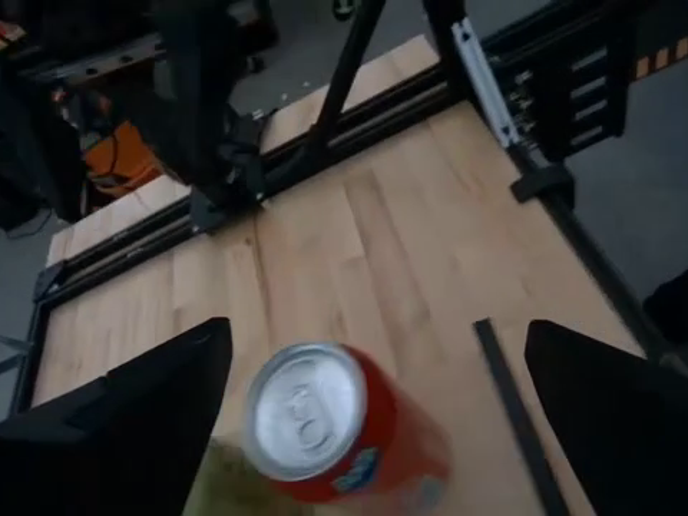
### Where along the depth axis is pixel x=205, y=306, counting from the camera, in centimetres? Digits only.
61.5

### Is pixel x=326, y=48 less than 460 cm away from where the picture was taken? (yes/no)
yes

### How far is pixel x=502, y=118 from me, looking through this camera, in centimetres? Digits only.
53.8

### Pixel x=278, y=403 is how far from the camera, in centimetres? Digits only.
17.8

